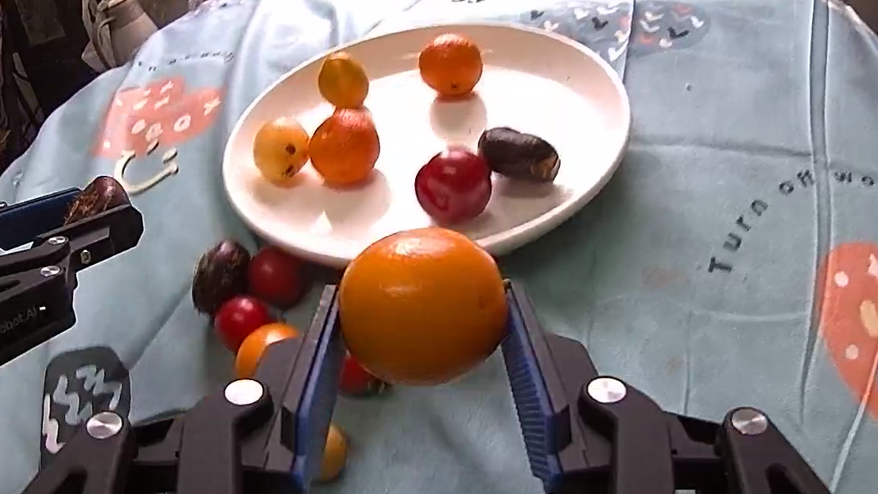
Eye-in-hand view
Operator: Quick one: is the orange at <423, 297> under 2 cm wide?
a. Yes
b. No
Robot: b
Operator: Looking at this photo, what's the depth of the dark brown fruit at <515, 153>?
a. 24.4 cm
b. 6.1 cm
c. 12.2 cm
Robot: a
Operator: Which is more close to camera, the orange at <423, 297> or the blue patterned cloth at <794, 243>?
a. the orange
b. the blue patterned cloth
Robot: a
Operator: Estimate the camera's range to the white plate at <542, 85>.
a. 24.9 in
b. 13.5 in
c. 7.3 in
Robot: b
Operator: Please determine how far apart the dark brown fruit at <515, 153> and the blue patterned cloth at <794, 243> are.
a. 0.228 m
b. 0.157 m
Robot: b
